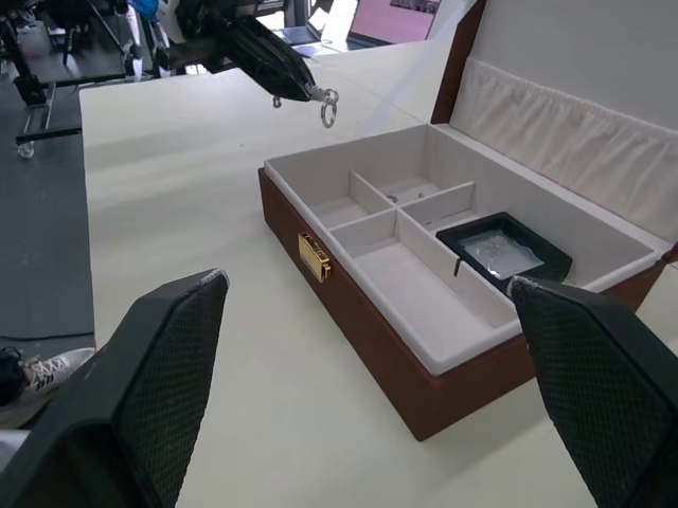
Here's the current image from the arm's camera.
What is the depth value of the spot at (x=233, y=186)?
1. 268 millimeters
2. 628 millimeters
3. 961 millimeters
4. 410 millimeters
4
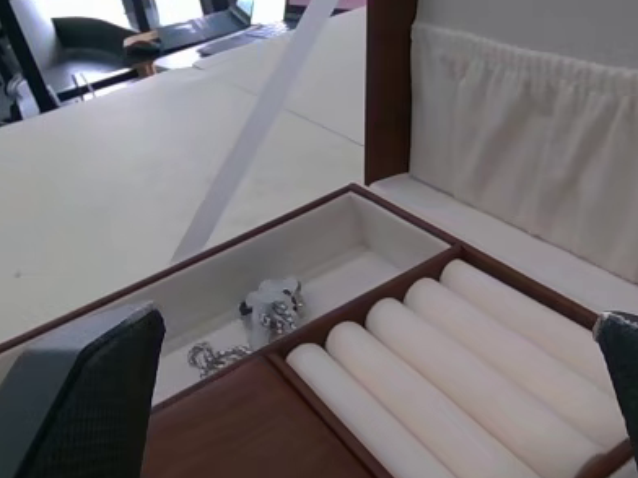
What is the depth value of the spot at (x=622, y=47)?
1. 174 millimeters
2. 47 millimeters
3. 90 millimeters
1
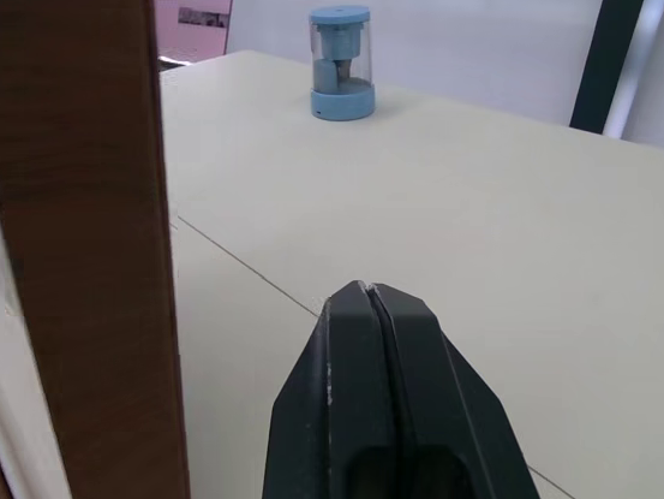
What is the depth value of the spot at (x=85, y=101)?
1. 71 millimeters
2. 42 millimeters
1
